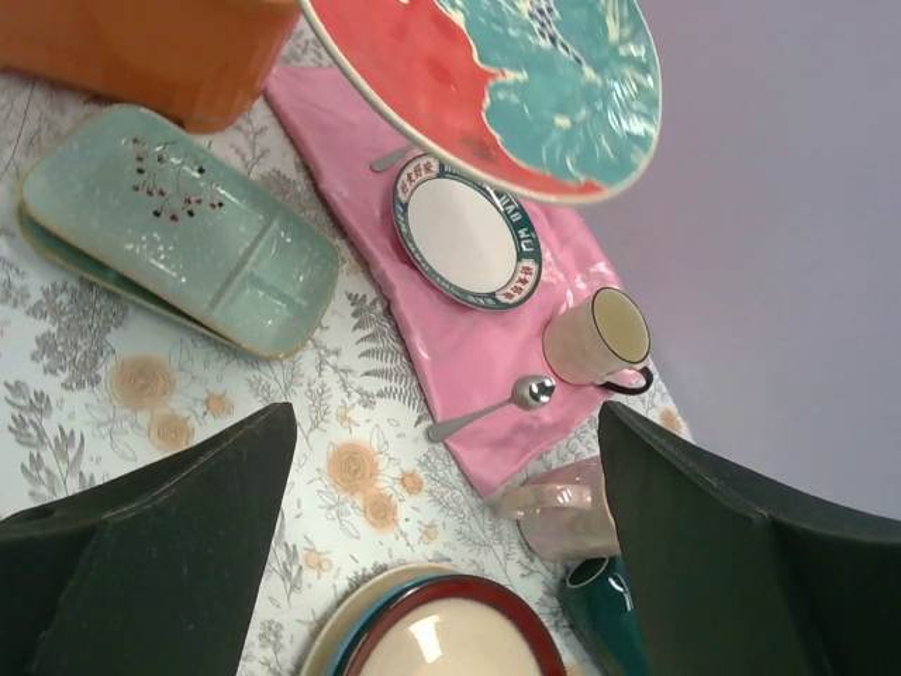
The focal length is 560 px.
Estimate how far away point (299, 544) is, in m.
0.41
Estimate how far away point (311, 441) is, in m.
0.45
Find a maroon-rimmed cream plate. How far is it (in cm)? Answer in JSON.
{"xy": [458, 626], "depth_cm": 41.1}
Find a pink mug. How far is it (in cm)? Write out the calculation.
Location: (561, 510)
Edge pixels: (547, 472), (566, 560)
Size in the image = sqrt((566 - 547)**2 + (560 - 472)**2) = 90 px
Real size ~ 7.9 cm
Distance from the camera = focal length * real size / size in the image = 560 * 7.9 / 90 = 49.2 cm
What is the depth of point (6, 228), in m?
0.38
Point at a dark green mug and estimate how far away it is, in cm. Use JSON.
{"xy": [596, 599], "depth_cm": 47.7}
